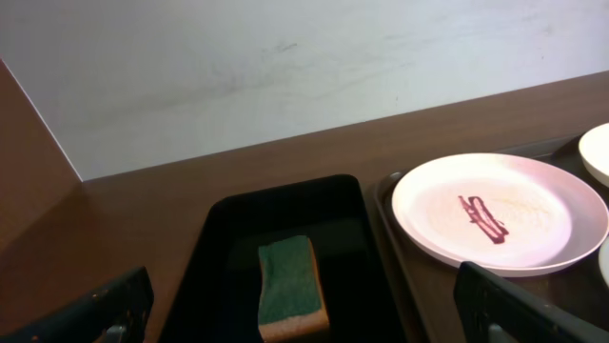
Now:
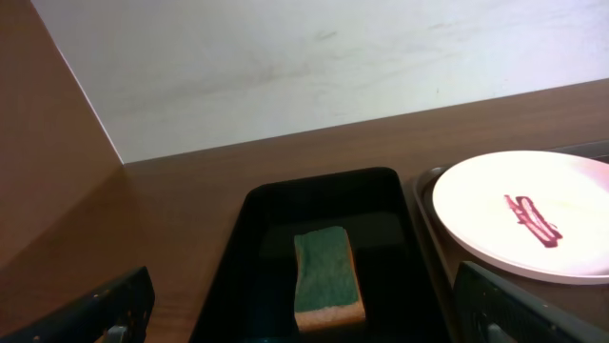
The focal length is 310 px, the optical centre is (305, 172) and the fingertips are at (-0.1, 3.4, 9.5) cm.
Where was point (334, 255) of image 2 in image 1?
[297, 264]
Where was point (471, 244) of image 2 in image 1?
[428, 245]
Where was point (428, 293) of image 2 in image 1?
[388, 297]
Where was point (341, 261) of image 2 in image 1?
[304, 270]
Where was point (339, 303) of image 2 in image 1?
[302, 312]
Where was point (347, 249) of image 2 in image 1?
[311, 257]
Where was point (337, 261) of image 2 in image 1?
[300, 270]
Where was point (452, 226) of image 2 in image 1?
[411, 228]
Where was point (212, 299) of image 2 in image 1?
[174, 317]
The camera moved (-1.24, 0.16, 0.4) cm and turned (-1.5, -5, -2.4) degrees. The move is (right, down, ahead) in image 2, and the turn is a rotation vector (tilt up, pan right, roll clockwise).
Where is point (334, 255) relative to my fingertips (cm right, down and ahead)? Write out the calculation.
In image 1: (297, 264)
Lens distortion: small
With the camera's turn undone = (297, 264) rotated by (1.5, 5, 2.4) degrees = (320, 255)
Shift in x = 320 - 334 = -14 px
Pixels from centre = 320 - 305 = 15 px
Depth = (focal length · move right - pixels from centre · move ahead) / shift = (310 · (-1.24) - 15 · 0.4) / (-14) = (-384.4 - 6) / (-14) = -390.4 / (-14) = 27.9 cm
Right of the camera = (x - centre x) · depth / focal length = (334 - 305) · 27.9 / 310 = 2.6 cm
Down from the camera = (y - centre y) · depth / focal length = (255 - 172) · 27.9 / 310 = 7.5 cm
Offset = (right, down, depth) - fingertips = (2.6, 7.5, 27.9) - (-0.1, 3.4, 9.5) = (2.7, 4.1, 18.4) cm
Between the fingers? no
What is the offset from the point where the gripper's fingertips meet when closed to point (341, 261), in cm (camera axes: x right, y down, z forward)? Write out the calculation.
In image 1: (304, 270)
Lens distortion: small
With the camera's turn undone = (304, 270) rotated by (1.5, 5, 2.4) degrees = (327, 262)
Shift in x = 327 - 341 = -14 px
Pixels from centre = 327 - 305 = 22 px
Depth = (focal length · move right - pixels from centre · move ahead) / shift = (310 · (-1.24) - 22 · 0.4) / (-14) = (-384.4 - 8.8) / (-14) = -393.2 / (-14) = 28.1 cm
Right of the camera = (x - centre x) · depth / focal length = (341 - 305) · 28.1 / 310 = 3.3 cm
Down from the camera = (y - centre y) · depth / focal length = (261 - 172) · 28.1 / 310 = 8.1 cm
Offset = (right, down, depth) - fingertips = (3.3, 8.1, 28.1) - (-0.1, 3.4, 9.5) = (3.4, 4.7, 18.6) cm
Between the fingers? no
